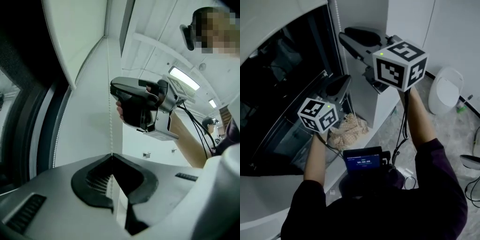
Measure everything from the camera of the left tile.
camera to point [159, 123] distance pls
Tell me briefly.
Answer:
Looks like 133 mm.
Work out whether point [70, 91] or point [132, 147] is the more distant one. Tell me briefly.
Answer:
The more distant is point [132, 147].
Say the depth of point [140, 144]. Tell me briefly.
Answer:
Close to 2177 mm.
